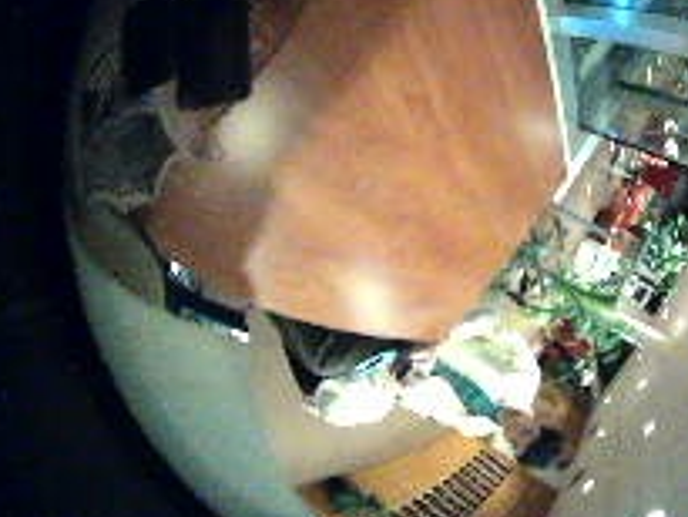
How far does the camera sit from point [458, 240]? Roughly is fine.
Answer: 46 cm
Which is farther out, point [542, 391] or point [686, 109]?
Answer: point [542, 391]
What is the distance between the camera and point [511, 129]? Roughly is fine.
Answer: 33 cm
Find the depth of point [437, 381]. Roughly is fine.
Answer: 103 cm
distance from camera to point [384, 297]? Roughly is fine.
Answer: 48 cm
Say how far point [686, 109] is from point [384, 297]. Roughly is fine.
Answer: 111 cm
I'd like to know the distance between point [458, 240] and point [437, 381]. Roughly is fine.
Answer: 80 cm
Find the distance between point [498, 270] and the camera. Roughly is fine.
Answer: 61 cm
